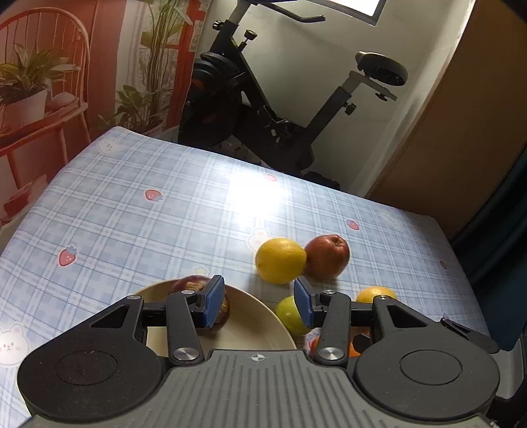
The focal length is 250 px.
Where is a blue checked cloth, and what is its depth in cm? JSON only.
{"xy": [140, 211], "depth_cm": 31.8}
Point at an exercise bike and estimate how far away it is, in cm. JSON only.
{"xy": [214, 110], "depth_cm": 107.8}
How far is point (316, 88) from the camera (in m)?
1.09
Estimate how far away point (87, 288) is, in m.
0.22
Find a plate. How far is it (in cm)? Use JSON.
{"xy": [253, 327], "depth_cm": 24.5}
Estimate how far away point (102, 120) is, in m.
0.67
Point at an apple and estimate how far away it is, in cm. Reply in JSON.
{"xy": [328, 252], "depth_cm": 29.6}
